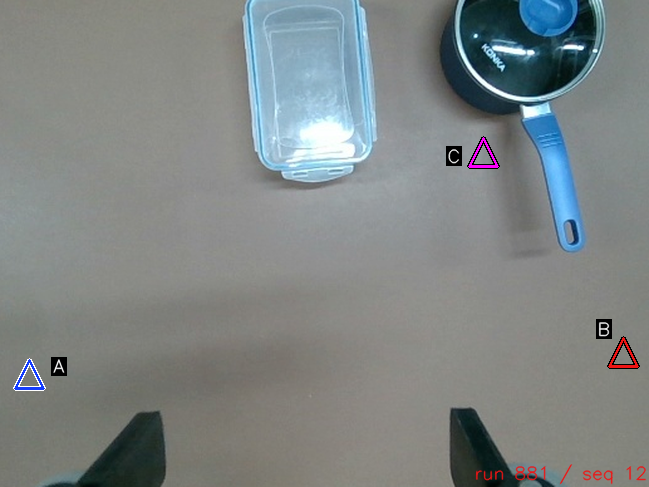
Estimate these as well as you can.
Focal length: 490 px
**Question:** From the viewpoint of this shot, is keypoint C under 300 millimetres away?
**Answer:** No.

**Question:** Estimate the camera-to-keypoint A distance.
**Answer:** 638 millimetres.

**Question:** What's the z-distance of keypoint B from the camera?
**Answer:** 642 millimetres.

